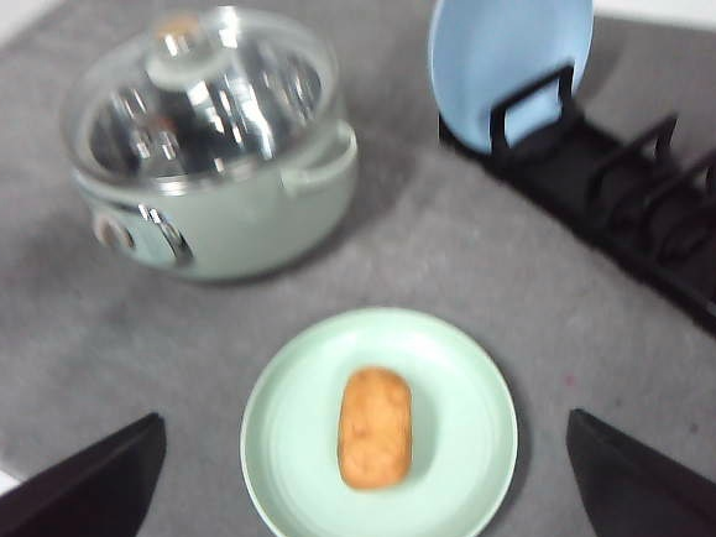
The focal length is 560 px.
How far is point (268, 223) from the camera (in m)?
0.460
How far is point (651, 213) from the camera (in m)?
0.458
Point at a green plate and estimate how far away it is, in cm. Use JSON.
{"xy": [320, 496], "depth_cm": 40.1}
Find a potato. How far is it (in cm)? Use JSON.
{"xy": [375, 427], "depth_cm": 37.7}
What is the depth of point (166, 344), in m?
0.499
